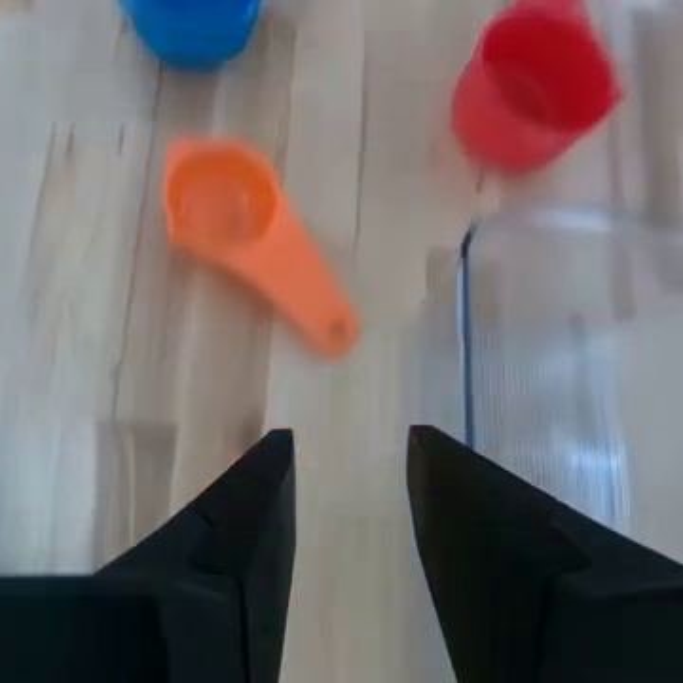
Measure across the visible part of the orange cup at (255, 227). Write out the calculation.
Actual size ≈ 11.3 cm
Edges: (167, 162), (344, 293)
Size in the image = √((344 − 167)² + (293 − 162)²) = 220 px
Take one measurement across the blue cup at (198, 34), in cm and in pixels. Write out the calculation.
Actual size ≈ 6.1 cm
Edges: (139, 34), (251, 34)
Size in the image = 251 − 139 = 112 px
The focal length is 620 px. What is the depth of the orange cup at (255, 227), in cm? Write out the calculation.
Depth = focal length × actual size ÷ size in the image = 620 × 11.3 ÷ 220 = 31.8 cm
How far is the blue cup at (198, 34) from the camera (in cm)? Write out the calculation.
Depth = focal length × actual size ÷ size in the image = 620 × 6.1 ÷ 112 = 33.8 cm
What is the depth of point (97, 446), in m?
0.302
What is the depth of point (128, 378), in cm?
31.3
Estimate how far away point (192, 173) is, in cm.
31.9
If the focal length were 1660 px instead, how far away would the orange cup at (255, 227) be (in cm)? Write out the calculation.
Depth = focal length × actual size ÷ size in the image = 1660 × 11.3 ÷ 220 = 85.3 cm
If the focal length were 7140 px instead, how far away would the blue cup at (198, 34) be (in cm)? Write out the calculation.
Depth = focal length × actual size ÷ size in the image = 7140 × 6.1 ÷ 112 = 388.9 cm
